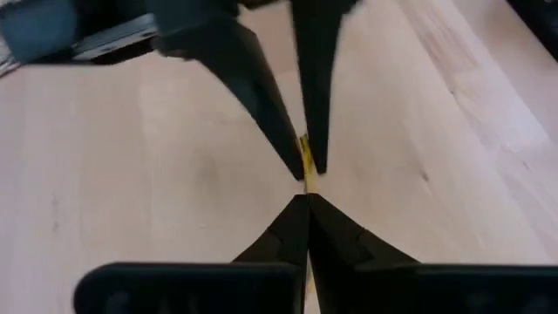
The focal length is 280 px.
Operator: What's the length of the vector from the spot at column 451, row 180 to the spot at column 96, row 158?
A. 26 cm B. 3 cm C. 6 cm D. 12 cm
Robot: A. 26 cm
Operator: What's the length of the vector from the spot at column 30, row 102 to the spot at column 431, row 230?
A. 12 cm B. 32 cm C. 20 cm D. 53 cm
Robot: B. 32 cm
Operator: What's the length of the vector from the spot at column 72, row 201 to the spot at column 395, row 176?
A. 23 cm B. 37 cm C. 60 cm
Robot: A. 23 cm
